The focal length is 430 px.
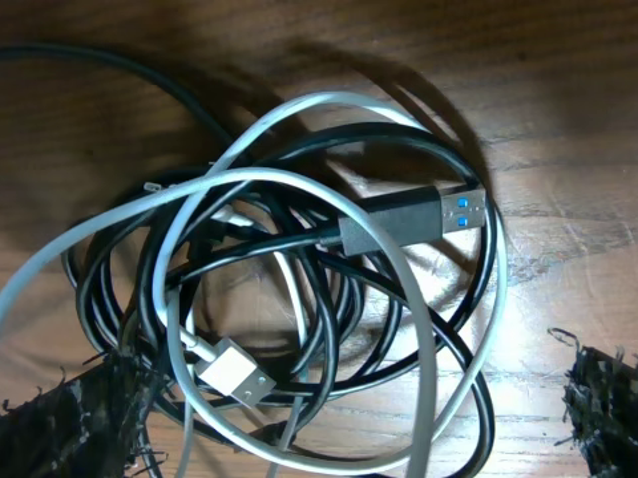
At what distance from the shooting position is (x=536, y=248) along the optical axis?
0.13 metres

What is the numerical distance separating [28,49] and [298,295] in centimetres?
11.7

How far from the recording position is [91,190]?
161mm

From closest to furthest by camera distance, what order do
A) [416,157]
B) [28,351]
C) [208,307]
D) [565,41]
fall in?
[565,41] < [416,157] < [208,307] < [28,351]

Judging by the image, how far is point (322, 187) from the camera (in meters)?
0.11

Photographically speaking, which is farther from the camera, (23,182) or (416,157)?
(23,182)

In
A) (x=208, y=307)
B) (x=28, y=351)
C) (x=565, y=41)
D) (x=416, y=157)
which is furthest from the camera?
(x=28, y=351)

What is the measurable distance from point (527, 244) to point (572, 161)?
0.03 m

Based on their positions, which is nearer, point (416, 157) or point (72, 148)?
point (416, 157)

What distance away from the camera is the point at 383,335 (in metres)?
0.15

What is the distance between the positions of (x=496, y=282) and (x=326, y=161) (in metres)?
0.07

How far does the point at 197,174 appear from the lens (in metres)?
0.14

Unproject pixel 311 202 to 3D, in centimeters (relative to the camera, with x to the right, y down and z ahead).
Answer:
(-0.2, -1.0, 12.3)

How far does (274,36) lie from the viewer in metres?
0.12

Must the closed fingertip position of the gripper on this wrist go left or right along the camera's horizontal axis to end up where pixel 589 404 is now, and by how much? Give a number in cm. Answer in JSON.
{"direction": "right", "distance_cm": 4.7}

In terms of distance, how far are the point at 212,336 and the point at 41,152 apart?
9.3 cm

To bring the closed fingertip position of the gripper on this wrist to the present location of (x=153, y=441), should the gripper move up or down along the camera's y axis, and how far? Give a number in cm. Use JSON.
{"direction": "down", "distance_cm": 6.9}

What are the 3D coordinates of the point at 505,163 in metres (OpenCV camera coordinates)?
(0.053, -0.021, 0.119)

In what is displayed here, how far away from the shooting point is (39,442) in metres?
0.07

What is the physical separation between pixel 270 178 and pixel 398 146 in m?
0.04

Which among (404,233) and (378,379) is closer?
(404,233)

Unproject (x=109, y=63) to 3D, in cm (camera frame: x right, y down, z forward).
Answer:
(-6.4, -5.4, 13.4)

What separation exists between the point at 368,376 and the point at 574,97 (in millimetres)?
107

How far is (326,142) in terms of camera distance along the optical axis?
0.12 m

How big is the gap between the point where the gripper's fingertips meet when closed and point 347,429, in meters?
0.10

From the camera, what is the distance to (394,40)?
0.369ft

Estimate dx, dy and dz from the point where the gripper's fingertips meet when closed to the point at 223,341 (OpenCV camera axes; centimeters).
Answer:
(-3.5, -0.2, 4.2)
